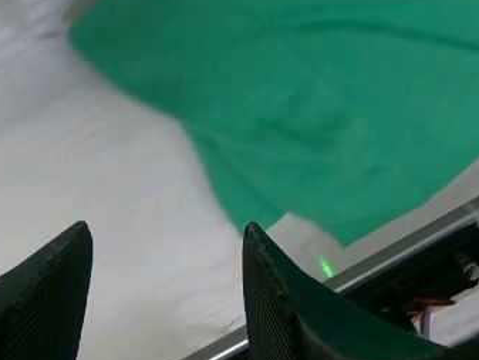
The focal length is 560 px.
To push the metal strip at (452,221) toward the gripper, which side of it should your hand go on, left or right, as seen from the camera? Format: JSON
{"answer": "right"}
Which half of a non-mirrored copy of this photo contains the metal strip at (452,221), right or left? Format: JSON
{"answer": "right"}
